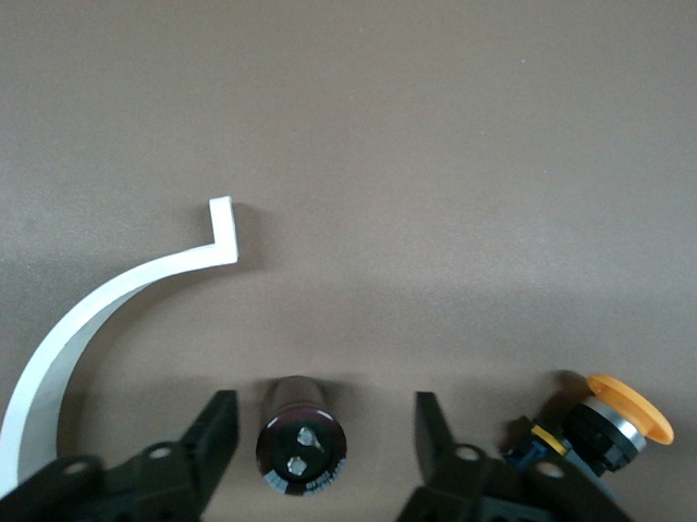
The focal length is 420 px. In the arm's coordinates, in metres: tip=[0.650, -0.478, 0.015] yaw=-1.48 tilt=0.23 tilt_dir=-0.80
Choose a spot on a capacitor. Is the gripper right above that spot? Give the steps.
Capacitor: pixel (303, 446)
Going straight down, the gripper lands at: (325, 425)
Gap right in the picture: about -0.011 m
Gap up in the picture: about 0.004 m
Picture right, in the arm's axes = (cos(yaw), sin(yaw)) = (cos(-1.48), sin(-1.48)) = (0.091, -0.996)
Picture up, in the arm's axes = (-sin(yaw), cos(yaw)) = (0.996, 0.091)
Move = gap right * picture right + gap up * picture up = -0.011 * (0.091, -0.996) + 0.004 * (0.996, 0.091) = (0.003, 0.011) m
New position = tip + move = (0.650, -0.478) + (0.003, 0.011) = (0.653, -0.467) m
Distance to move = sqrt(0.003^2 + 0.011^2) = 0.011 m
Lined up (within 0.02 m)? 0.011 < 0.02, so yes
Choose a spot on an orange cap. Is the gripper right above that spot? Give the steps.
Orange cap: pixel (632, 407)
Going straight down, the gripper lands at: (325, 425)
Gap right in the picture: about 0.137 m
Gap up in the picture: about -0.001 m
Picture right, in the arm's axes = (cos(yaw), sin(yaw)) = (cos(-1.48), sin(-1.48)) = (0.091, -0.996)
Picture up, in the arm's axes = (-sin(yaw), cos(yaw)) = (0.996, 0.091)
Move = gap right * picture right + gap up * picture up = 0.137 * (0.091, -0.996) + (-0.001) * (0.996, 0.091) = (0.011, -0.137) m
New position = tip + move = (0.650, -0.478) + (0.011, -0.137) = (0.661, -0.615) m
Distance to move = sqrt(0.011^2 + (-0.137)^2) = 0.137 m
Lined up (within 0.02 m)? 0.137 >= 0.02, so no
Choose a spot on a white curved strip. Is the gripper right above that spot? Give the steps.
White curved strip: pixel (98, 315)
Going straight down, the gripper lands at: (325, 425)
Gap right in the picture: about -0.082 m
Gap up in the picture: about 0.045 m
Picture right, in the arm's axes = (cos(yaw), sin(yaw)) = (cos(-1.48), sin(-1.48)) = (0.091, -0.996)
Picture up, in the arm's axes = (-sin(yaw), cos(yaw)) = (0.996, 0.091)
Move = gap right * picture right + gap up * picture up = -0.082 * (0.091, -0.996) + 0.045 * (0.996, 0.091) = (0.037, 0.086) m
New position = tip + move = (0.650, -0.478) + (0.037, 0.086) = (0.687, -0.392) m
Distance to move = sqrt(0.037^2 + 0.086^2) = 0.094 m
Lined up (within 0.02 m)? 0.094 >= 0.02, so no
